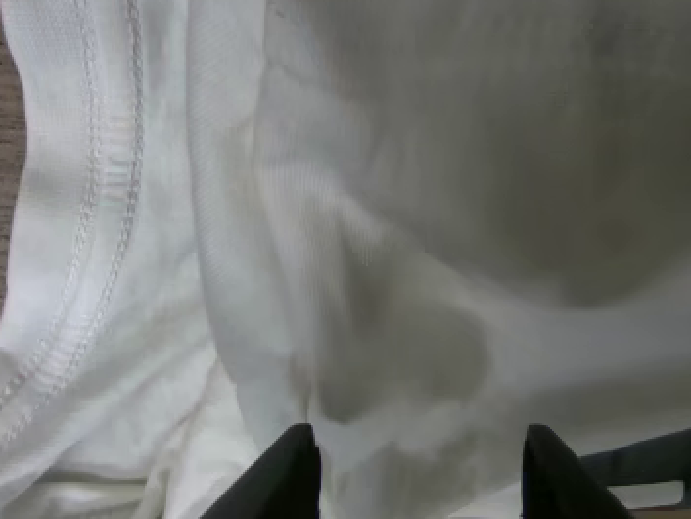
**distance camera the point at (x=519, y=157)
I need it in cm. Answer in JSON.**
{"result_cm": 13.4}

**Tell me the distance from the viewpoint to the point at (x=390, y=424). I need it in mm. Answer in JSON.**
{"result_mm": 162}

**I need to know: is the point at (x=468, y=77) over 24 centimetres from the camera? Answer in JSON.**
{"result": false}

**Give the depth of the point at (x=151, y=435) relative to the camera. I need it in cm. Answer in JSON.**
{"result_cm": 16.1}

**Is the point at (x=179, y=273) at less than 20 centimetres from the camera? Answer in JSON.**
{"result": true}

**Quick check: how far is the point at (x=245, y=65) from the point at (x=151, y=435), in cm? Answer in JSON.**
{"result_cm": 9.3}

